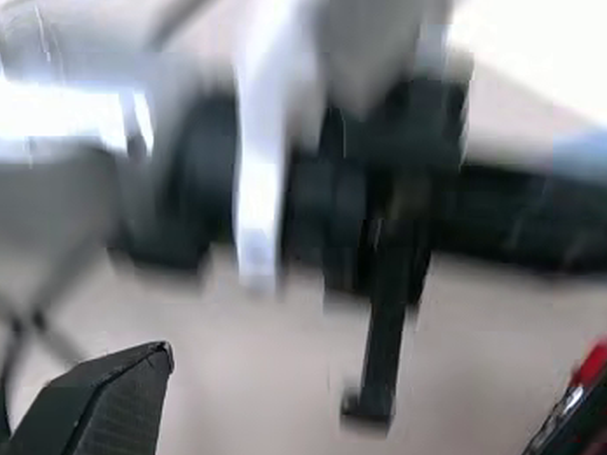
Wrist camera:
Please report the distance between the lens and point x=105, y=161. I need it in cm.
Somewhere near 18.6 cm.
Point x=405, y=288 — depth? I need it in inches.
Looks like 7.7 in.
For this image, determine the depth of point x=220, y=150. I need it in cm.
I'd say 18.5 cm.
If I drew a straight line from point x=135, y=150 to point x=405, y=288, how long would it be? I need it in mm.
Estimated: 82 mm.
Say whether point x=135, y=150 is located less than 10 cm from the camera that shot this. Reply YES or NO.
NO.
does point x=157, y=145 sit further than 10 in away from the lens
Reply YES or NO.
NO.
